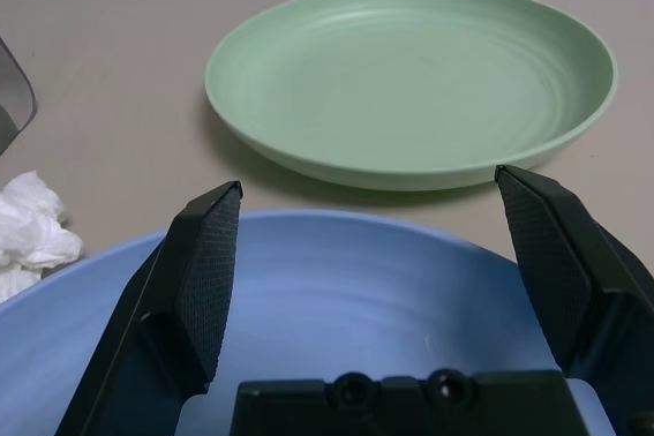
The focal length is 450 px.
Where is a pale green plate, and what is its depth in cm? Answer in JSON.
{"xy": [408, 81], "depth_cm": 24.4}
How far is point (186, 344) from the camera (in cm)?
8.3
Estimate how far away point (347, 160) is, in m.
0.201
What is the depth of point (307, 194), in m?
0.187
